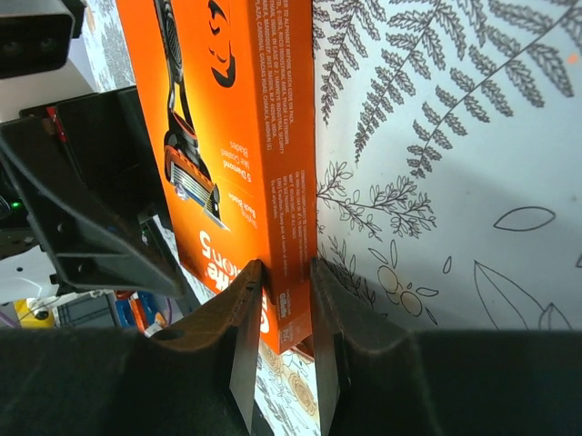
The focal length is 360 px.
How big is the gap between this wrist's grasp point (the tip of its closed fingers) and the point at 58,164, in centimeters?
13.6

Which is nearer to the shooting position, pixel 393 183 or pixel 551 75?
pixel 551 75

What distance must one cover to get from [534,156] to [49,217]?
0.734 ft

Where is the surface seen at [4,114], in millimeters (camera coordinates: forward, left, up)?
(190, 155, 58)

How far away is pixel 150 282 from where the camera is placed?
0.657 ft

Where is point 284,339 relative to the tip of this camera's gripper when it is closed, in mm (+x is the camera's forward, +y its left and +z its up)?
(7, 2, -32)

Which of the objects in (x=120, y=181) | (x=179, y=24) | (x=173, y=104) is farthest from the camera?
(x=120, y=181)

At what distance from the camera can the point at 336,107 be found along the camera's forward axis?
0.369 feet

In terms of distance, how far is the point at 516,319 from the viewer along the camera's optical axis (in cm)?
8.2

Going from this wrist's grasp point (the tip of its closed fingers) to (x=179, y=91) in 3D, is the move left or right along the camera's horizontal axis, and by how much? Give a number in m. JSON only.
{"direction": "left", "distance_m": 0.044}

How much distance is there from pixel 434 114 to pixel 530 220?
0.104 ft

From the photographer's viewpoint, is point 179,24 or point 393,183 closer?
point 393,183

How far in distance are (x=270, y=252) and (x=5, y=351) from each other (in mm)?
102

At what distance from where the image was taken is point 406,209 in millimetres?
101

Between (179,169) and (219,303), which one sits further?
(179,169)

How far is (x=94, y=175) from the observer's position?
0.22 metres

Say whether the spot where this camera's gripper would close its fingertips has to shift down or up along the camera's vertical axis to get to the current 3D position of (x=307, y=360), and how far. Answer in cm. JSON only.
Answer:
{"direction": "down", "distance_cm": 5.4}

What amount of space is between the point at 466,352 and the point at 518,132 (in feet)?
0.18

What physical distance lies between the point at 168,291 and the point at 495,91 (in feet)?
0.58

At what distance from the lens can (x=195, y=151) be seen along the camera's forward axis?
0.15m

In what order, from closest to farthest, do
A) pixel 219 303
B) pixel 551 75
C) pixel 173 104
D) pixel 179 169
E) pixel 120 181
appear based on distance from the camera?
pixel 551 75 < pixel 219 303 < pixel 173 104 < pixel 179 169 < pixel 120 181

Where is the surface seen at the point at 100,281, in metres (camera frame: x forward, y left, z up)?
(0.214, 0.115, -0.036)

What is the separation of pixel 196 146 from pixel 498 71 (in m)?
0.11

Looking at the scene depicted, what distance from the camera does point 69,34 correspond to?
195 millimetres

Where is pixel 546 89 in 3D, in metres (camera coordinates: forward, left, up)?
(0.064, -0.046, 0.024)

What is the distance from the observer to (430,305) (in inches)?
4.09

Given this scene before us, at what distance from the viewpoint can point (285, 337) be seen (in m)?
0.16
